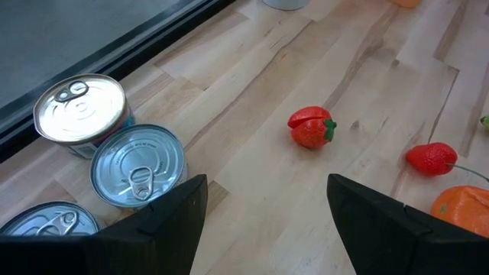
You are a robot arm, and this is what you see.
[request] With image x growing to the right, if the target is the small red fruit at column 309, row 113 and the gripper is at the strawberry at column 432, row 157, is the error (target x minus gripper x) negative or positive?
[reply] negative
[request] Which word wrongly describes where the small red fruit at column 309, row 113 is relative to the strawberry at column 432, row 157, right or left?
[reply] right
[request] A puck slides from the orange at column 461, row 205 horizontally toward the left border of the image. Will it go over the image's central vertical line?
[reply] yes
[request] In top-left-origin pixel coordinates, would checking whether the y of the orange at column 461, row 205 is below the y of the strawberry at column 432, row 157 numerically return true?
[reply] no
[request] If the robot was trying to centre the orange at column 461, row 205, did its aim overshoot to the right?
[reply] no
